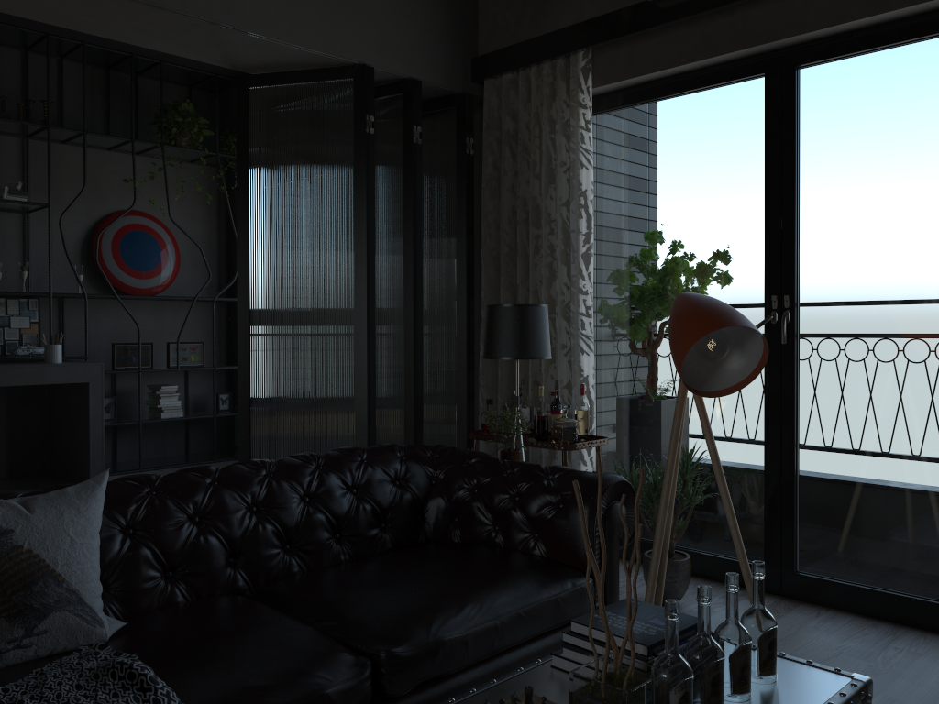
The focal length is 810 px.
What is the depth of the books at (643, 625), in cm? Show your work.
Edges: (573, 622), (696, 630)
True size ≈ 31.3 cm
Apparent size = √((696 - 573)² + (630 - 622)²) = 123 px
Depth = focal length × true size / apparent size = 810 × 31.3 / 123 = 206.1 cm
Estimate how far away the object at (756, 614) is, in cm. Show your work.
Edges: (752, 562), (775, 682)
True size ≈ 29.9 cm
Apparent size = √((775 - 752)² + (682 - 562)²) = 122 px
Depth = focal length × true size / apparent size = 810 × 29.9 / 122 = 198.5 cm
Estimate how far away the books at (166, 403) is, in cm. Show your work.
Edges: (148, 404), (181, 403)
True size ≈ 27.4 cm
Apparent size = √((181 - 148)² + (404 - 403)²) = 33 px
Depth = focal length × true size / apparent size = 810 × 27.4 / 33 = 672.5 cm
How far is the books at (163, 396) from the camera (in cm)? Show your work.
Edges: (148, 397), (178, 396)
True size ≈ 25.5 cm
Apparent size = √((178 - 148)² + (397 - 396)²) = 30 px
Depth = focal length × true size / apparent size = 810 × 25.5 / 30 = 688.5 cm
